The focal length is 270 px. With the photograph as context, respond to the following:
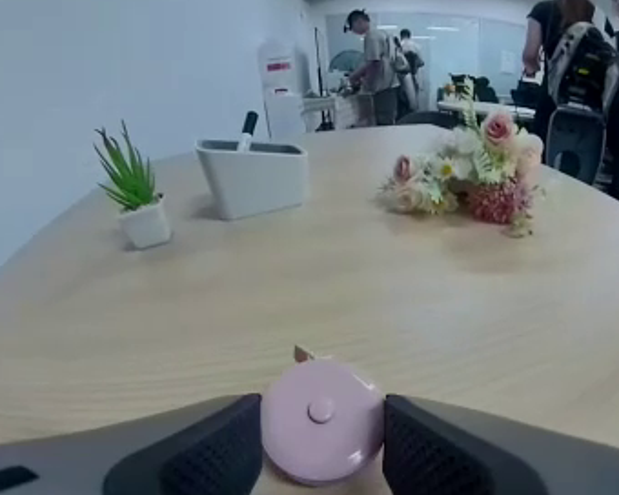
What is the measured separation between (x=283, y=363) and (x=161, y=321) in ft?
0.35

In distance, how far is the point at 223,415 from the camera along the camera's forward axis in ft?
0.29

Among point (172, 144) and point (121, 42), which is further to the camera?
point (172, 144)

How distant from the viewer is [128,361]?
160 millimetres

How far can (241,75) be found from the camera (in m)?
1.80

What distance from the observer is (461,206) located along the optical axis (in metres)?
0.30

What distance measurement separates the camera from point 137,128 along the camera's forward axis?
897mm

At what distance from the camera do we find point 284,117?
7.781ft

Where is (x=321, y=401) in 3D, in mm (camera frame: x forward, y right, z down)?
(109, 5, 67)

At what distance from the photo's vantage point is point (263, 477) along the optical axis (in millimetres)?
103

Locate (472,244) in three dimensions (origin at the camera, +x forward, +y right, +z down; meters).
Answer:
(0.232, 0.151, -0.004)

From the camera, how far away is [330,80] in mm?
3074

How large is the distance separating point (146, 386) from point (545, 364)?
0.786ft

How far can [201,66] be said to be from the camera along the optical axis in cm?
129.2

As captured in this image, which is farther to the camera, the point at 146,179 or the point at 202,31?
the point at 202,31

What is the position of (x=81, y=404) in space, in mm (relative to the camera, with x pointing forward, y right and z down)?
(130, -147, 98)

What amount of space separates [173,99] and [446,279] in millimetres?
1340

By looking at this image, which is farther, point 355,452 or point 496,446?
point 355,452

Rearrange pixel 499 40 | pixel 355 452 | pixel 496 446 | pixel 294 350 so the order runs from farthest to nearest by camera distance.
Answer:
pixel 499 40
pixel 294 350
pixel 355 452
pixel 496 446

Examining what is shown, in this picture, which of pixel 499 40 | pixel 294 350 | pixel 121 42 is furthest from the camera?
pixel 499 40

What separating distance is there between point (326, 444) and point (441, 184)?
26.5cm

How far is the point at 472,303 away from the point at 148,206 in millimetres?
315

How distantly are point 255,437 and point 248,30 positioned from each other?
259.9 centimetres
